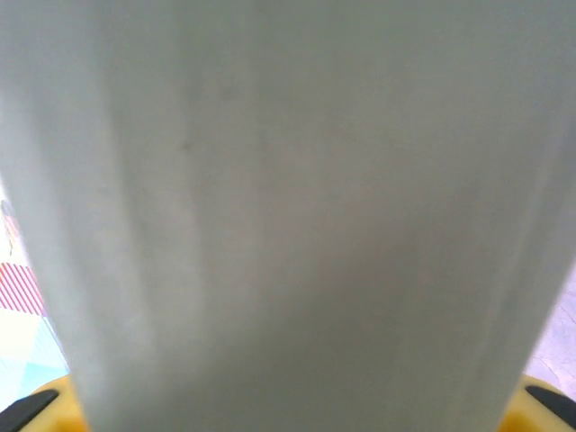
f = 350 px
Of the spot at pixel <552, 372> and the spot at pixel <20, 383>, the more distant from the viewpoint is the spot at pixel <20, 383>.
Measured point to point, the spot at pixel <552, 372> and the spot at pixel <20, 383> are 79.7 centimeters apart.
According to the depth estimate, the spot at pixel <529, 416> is 5.4 centimeters from the camera.
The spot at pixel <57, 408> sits 5.8 centimeters from the camera.
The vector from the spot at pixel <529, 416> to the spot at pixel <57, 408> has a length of 7.6 centimeters.
